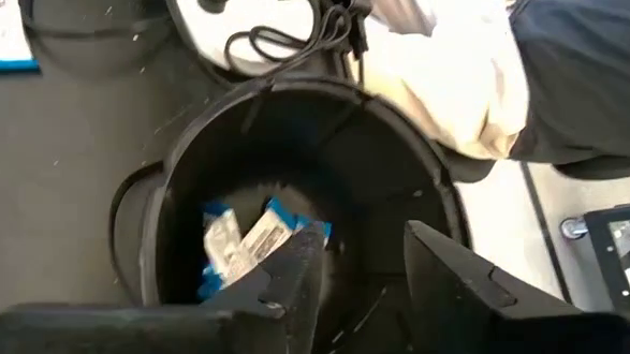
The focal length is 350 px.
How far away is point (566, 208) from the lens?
6.112 ft

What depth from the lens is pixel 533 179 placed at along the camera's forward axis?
1.802 meters

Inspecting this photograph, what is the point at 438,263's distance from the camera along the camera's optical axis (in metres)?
0.074

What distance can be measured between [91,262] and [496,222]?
166.1 centimetres

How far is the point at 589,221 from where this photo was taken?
1828mm

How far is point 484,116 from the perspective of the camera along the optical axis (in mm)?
636

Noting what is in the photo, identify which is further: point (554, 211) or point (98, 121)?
point (554, 211)

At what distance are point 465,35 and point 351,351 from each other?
0.623 meters

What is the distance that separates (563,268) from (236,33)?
2034 mm

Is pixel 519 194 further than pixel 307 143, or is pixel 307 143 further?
pixel 519 194

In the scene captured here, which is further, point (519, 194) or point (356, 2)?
point (519, 194)

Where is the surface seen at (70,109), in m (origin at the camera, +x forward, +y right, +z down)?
(0.249, -0.175, -0.048)

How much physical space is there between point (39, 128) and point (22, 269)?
9.4 cm

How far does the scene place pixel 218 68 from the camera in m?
0.306

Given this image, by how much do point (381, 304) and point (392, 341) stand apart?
3.1cm

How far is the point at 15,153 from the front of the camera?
0.228 m

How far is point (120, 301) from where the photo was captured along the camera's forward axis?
234mm

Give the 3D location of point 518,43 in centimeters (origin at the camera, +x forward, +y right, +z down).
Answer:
(65.5, 39.2, -25.7)

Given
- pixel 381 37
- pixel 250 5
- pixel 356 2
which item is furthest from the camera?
pixel 381 37

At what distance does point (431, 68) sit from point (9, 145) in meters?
0.570

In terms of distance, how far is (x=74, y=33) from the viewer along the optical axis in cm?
26.3

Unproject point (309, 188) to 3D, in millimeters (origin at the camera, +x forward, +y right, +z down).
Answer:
(295, -4, 10)

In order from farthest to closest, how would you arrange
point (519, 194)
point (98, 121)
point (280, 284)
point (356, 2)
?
point (519, 194) → point (356, 2) → point (98, 121) → point (280, 284)
